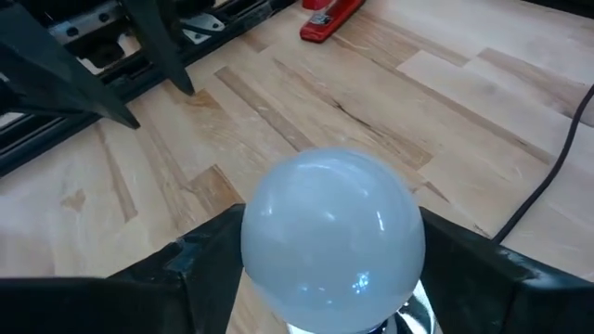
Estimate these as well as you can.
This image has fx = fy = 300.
gripper approach offset of the red stapler: 13 in
required vertical gripper shift to the red stapler, wrist frame: 3 in up
